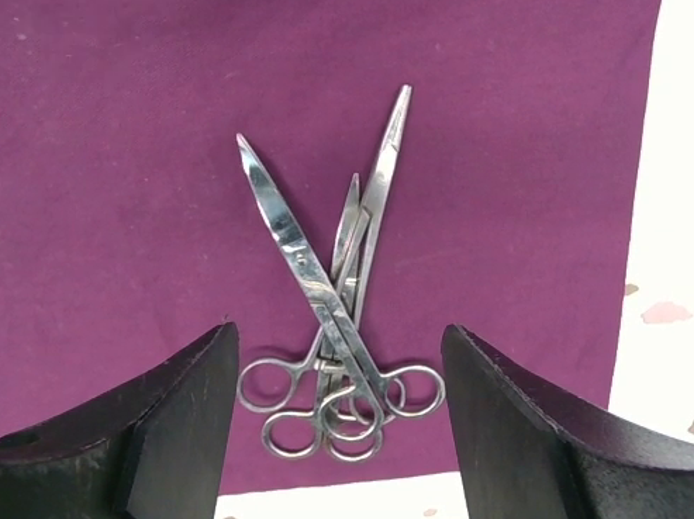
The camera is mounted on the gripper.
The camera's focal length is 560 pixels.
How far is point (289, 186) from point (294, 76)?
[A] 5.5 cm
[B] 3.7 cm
[B]
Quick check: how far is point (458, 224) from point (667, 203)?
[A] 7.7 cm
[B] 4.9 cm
[A]
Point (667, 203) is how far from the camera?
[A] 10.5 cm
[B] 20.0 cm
[B]
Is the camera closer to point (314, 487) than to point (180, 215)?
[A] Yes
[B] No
[B]
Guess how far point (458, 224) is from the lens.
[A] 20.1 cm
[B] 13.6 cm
[A]
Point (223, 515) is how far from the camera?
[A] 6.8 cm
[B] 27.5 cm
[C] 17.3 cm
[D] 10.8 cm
[B]
